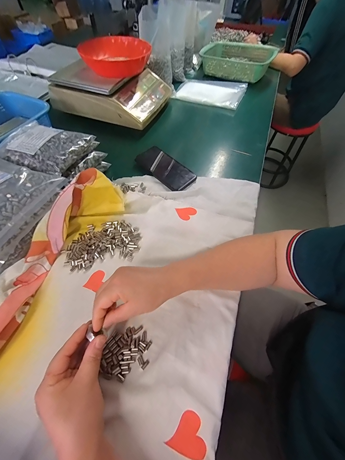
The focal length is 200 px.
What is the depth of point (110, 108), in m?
0.61
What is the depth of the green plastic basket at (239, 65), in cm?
85.2
